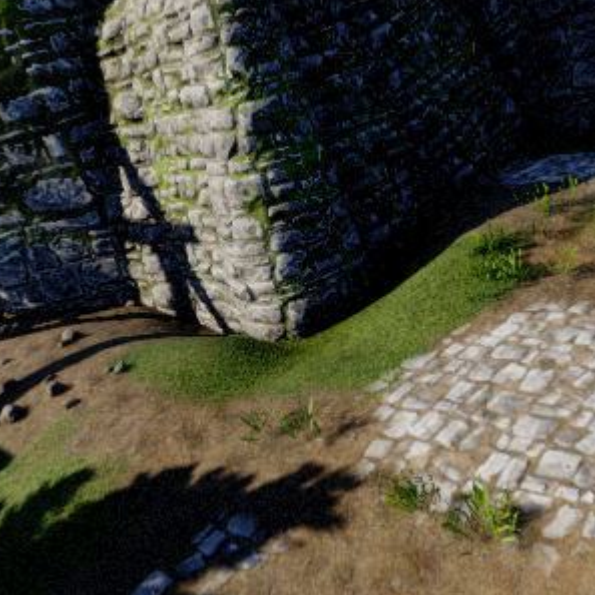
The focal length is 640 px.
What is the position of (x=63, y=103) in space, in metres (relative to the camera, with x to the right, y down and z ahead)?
(-4.48, -3.79, 13.45)

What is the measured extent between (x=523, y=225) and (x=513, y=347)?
3.30m

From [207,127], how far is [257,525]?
250 inches

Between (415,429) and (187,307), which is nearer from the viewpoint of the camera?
(415,429)

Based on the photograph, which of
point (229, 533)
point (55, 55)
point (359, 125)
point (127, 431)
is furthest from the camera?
point (55, 55)

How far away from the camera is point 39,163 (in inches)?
546

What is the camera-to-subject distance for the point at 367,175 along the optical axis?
37.0 ft

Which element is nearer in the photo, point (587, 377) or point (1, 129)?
point (587, 377)

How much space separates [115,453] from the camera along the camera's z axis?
27.7 ft

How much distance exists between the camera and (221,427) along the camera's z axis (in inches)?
324

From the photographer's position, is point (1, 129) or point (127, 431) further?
point (1, 129)

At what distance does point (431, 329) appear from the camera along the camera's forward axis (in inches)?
335

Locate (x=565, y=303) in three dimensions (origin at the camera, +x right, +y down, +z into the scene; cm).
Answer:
(348, 8, 787)

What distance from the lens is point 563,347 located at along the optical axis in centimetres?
694

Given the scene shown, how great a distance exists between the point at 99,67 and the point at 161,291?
4.52 meters

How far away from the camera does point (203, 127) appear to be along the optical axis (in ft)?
34.1

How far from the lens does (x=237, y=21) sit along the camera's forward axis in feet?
32.2

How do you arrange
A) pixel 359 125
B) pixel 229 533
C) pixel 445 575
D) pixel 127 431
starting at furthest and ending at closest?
pixel 359 125 → pixel 127 431 → pixel 229 533 → pixel 445 575

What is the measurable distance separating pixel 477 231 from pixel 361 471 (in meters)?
5.37

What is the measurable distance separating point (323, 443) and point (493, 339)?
2.47 metres

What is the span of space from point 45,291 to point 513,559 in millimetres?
12586

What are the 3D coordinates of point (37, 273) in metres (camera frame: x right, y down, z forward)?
(-5.50, -0.49, 14.82)

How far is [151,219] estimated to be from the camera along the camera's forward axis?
1359cm
